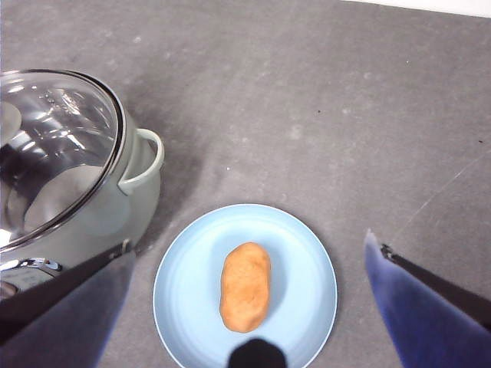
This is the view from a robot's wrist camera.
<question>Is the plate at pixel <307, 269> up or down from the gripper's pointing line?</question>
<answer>down</answer>
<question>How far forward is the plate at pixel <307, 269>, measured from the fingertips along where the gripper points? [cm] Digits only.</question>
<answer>21.9</answer>
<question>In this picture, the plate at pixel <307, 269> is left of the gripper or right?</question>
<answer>right</answer>
